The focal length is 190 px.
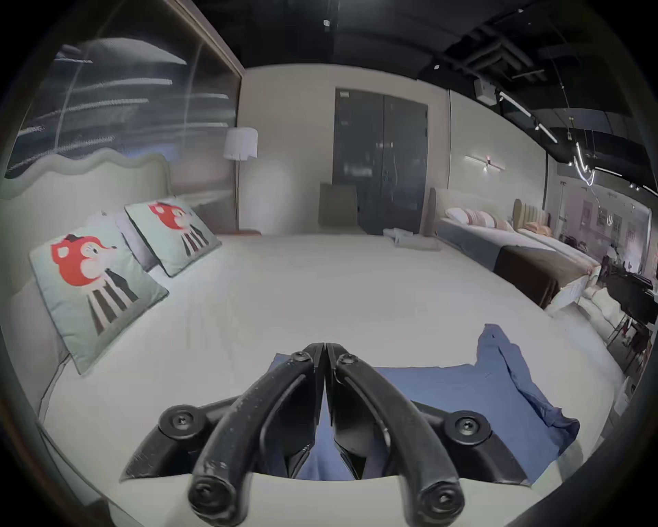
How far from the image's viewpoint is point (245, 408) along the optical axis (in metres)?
0.054

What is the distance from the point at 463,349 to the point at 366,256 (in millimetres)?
607

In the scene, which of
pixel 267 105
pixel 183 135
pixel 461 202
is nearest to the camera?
pixel 183 135

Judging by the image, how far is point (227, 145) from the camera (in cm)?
157.6

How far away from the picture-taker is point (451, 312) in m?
0.497

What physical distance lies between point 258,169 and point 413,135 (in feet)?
7.611

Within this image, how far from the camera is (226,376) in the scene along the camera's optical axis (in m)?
0.292

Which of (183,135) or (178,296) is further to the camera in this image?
(183,135)

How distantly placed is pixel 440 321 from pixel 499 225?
3.147 metres

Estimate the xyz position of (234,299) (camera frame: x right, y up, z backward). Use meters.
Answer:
(-0.281, -0.108, -0.528)

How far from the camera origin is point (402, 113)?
2201 mm

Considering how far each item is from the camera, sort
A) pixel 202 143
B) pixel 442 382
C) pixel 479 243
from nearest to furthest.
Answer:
1. pixel 442 382
2. pixel 202 143
3. pixel 479 243

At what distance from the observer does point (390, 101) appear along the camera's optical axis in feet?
6.948

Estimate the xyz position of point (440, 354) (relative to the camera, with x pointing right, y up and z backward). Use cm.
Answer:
(24.3, -20.1, -35.3)

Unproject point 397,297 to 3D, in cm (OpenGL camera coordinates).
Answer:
(20.9, -10.5, -57.4)

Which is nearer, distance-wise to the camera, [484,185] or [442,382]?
[442,382]

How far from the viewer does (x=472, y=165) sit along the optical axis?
2.489 metres

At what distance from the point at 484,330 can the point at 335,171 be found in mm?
2569

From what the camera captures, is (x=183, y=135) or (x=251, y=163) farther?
(x=251, y=163)

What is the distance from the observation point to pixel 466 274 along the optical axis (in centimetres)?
74.0

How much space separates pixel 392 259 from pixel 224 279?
715mm

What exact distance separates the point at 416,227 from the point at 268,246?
8.652ft

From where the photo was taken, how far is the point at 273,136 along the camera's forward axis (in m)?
2.219
